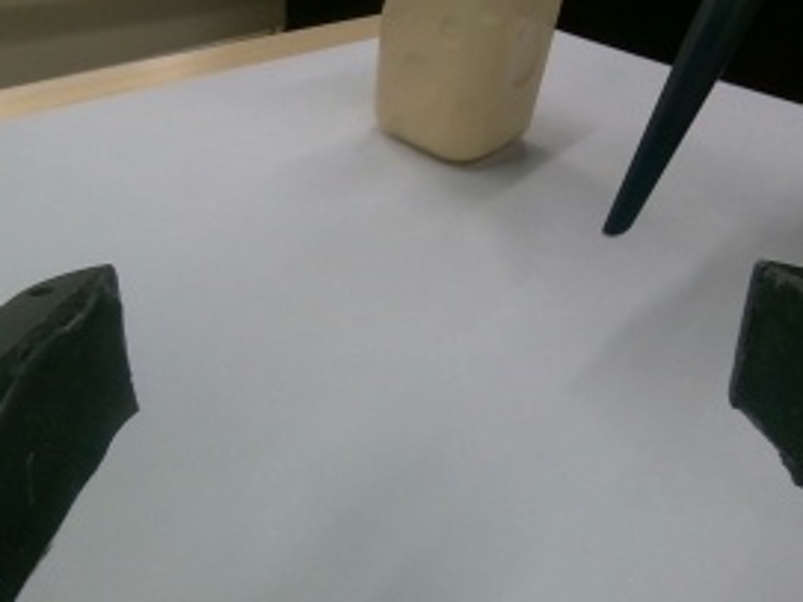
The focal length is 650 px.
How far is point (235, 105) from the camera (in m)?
0.418
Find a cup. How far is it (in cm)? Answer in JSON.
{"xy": [472, 10], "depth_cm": 32.6}
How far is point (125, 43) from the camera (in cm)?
154.5
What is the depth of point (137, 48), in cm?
157.0
